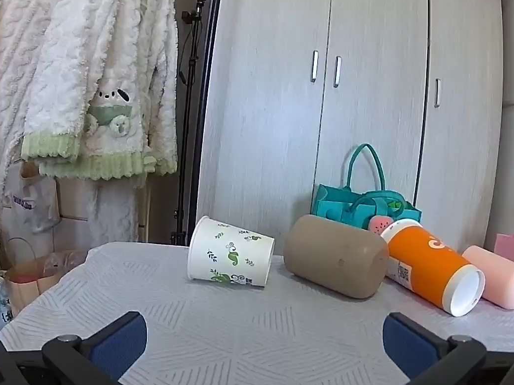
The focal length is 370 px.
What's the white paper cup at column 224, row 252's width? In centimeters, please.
about 5.7 cm

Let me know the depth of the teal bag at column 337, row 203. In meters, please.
about 0.910 m

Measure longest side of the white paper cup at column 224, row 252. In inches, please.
about 3.2 in

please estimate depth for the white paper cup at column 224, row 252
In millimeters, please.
about 359 mm

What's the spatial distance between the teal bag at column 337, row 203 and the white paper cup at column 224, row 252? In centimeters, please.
about 60.2 cm

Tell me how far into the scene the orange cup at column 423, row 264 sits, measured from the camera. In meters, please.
about 0.387 m

